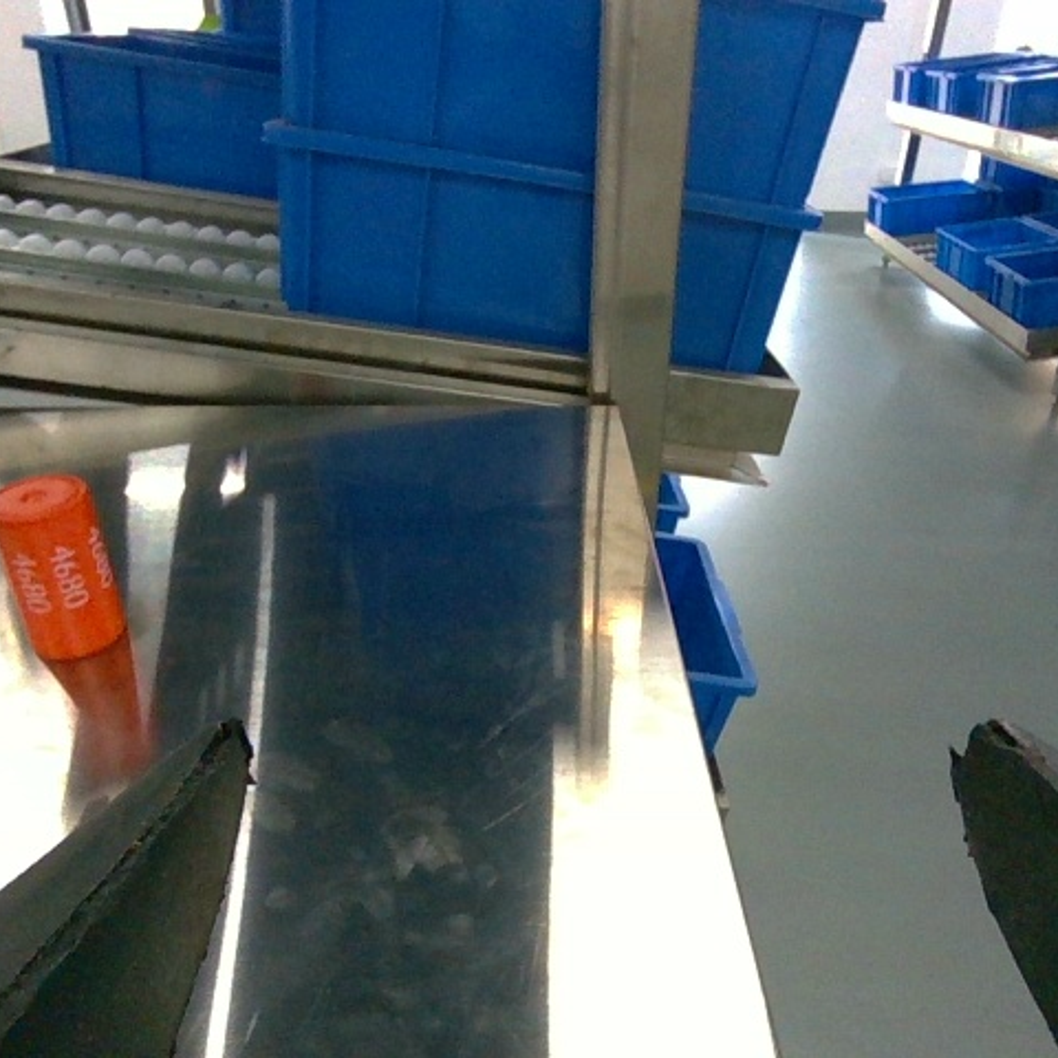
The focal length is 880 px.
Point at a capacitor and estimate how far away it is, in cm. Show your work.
Pixel: (62, 569)
Opposite edges: (29, 478), (89, 658)
Size in pixels = √((89 − 29)² + (658 − 478)²) = 190 px
Physical size ≈ 9.5 cm
Distance from the camera = focal length × physical size ÷ size in pixels = 880 × 9.5 ÷ 190 = 44.0 cm
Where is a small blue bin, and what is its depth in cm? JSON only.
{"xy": [706, 640], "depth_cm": 122.1}
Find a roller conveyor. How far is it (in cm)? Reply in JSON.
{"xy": [82, 219], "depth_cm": 106.6}
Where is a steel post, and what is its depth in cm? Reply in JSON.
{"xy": [649, 219], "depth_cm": 67.8}
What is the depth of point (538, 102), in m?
0.725
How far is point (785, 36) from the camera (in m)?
0.687
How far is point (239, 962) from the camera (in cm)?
30.5
